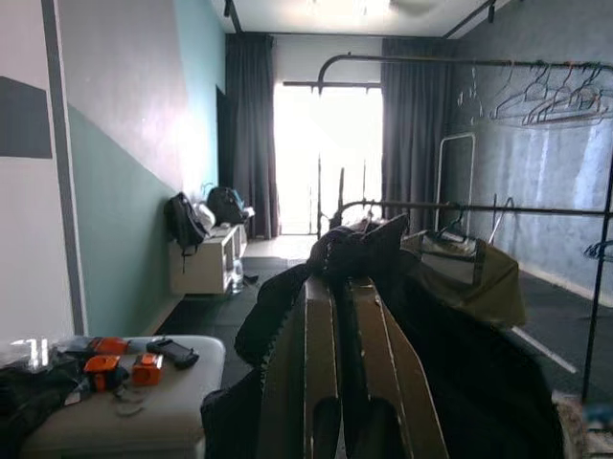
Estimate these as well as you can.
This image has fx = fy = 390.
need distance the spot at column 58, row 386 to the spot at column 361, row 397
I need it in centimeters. 116.3 centimeters.
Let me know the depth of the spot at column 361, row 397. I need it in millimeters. 63 millimeters.
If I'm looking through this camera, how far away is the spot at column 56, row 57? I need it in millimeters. 1264 millimeters.
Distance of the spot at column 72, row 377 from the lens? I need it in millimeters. 990 millimeters.
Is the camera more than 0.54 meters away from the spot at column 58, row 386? Yes.
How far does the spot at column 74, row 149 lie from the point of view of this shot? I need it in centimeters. 135.5 centimeters.
